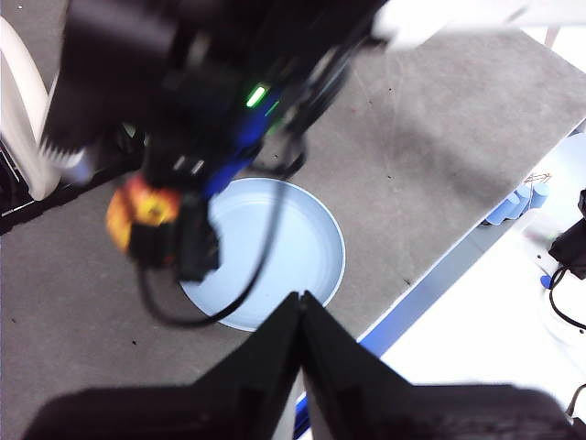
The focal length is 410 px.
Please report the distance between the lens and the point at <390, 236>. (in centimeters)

54.0 cm from the camera.

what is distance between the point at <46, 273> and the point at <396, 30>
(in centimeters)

Close to 43.2 cm.

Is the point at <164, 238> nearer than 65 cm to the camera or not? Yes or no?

yes

